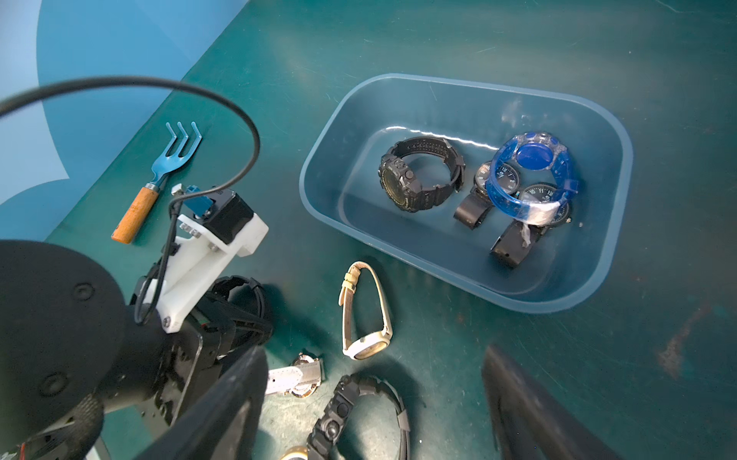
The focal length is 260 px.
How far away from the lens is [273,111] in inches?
16.50

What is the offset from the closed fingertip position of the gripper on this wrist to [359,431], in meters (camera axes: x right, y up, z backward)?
(-0.007, -0.112, -0.119)

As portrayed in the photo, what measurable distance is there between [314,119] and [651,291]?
15.64 inches

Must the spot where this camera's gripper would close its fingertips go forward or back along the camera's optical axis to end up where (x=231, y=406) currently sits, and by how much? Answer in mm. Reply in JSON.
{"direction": "back", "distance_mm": 21}

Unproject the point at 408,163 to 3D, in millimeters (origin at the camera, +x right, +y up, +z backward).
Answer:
(49, 63, -300)

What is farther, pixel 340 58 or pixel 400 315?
pixel 340 58

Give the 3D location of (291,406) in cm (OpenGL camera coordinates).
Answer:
(-6.9, -15.8, -23.6)

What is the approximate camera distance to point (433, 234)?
0.854ft

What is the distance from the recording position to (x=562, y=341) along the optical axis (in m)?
0.199

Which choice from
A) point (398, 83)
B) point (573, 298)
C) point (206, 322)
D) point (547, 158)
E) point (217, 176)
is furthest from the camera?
point (217, 176)

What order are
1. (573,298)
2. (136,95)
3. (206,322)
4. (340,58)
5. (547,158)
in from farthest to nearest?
(136,95) → (340,58) → (547,158) → (206,322) → (573,298)

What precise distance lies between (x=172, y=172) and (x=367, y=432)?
18.24 inches

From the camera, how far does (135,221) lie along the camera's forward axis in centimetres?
38.3

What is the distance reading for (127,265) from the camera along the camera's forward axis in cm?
37.5

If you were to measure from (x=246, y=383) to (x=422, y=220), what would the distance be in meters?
0.215

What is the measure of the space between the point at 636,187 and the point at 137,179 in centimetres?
68.2

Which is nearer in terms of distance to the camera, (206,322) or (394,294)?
(206,322)

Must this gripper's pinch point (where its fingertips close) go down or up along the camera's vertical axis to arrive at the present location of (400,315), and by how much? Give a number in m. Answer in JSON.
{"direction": "down", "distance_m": 0.031}

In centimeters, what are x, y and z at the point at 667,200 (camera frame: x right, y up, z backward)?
(25.2, 1.7, -21.5)

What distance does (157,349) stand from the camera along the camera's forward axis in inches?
6.27

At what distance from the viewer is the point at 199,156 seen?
42.9 centimetres

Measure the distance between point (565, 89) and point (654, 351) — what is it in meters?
0.244

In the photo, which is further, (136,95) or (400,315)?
(136,95)

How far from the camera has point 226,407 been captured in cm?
7.2

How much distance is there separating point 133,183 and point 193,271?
41.3 cm

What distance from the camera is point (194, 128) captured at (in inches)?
18.22

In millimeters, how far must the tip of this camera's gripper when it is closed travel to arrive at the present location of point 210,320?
139
